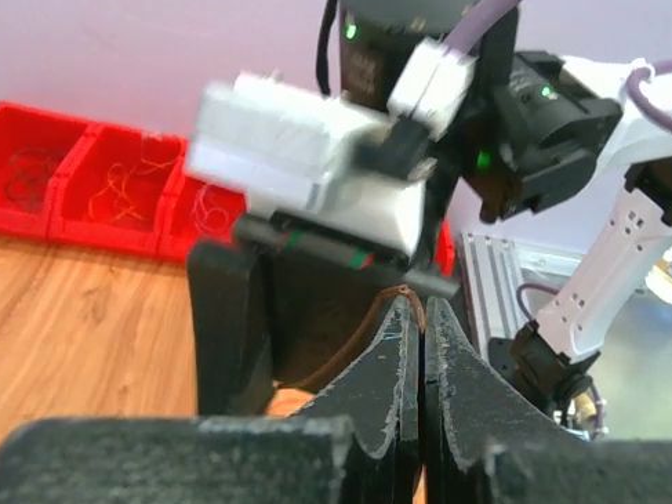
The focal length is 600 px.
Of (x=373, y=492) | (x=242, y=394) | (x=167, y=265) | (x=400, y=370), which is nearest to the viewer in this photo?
(x=373, y=492)

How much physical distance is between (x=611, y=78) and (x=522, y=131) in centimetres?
11.2

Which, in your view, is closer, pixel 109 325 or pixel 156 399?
pixel 156 399

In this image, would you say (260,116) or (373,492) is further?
(260,116)

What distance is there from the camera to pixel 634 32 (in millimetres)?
695

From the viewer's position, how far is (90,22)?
0.75 metres

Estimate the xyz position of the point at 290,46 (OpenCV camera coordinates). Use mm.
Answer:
(-54, -254, 748)

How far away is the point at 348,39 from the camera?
0.706 feet

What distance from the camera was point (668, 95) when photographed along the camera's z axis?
0.34 metres

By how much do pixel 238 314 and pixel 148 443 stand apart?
0.17 meters

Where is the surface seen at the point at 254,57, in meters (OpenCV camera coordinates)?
(-0.099, -0.244, 0.763)

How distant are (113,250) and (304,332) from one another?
615 millimetres

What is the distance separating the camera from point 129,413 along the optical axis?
63.6cm

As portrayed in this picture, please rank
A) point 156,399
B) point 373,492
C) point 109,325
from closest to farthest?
point 373,492, point 156,399, point 109,325

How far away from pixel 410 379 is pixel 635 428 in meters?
0.75

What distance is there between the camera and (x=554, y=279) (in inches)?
35.40

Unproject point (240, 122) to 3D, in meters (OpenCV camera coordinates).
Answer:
(-0.023, -0.033, 0.154)

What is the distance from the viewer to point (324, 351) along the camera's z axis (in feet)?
0.76

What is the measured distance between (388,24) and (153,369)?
0.56 m

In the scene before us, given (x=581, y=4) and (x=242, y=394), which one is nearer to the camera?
(x=242, y=394)

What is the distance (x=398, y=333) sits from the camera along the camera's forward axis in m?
0.11

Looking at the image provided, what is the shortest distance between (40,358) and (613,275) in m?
0.58

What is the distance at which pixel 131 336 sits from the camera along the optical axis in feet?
2.30
